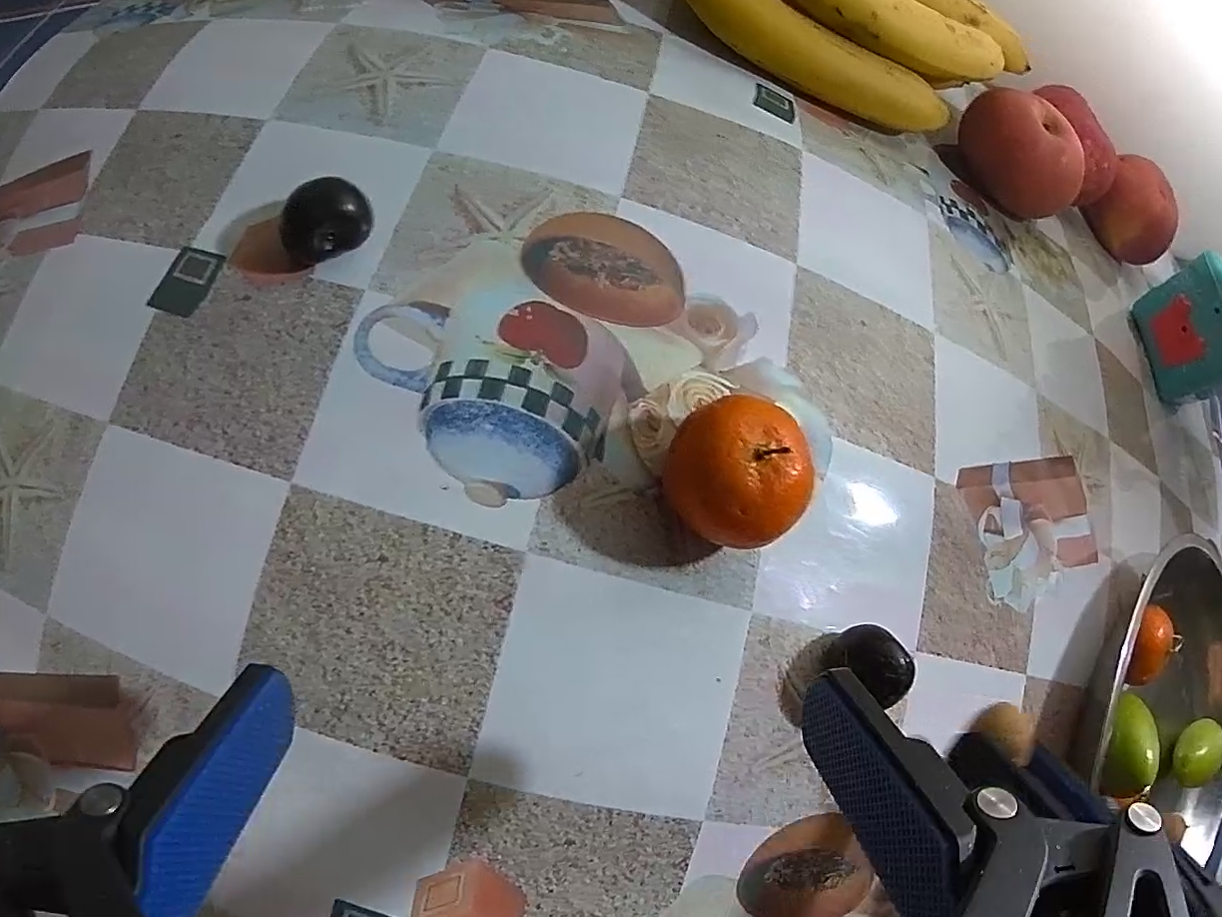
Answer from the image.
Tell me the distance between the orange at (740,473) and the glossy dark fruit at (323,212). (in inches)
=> Estimated: 5.3 inches.
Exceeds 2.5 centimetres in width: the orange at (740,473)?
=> Yes
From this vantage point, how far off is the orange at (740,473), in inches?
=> Estimated at 5.5 inches.
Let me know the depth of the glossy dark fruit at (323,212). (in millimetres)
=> Close to 155 millimetres.
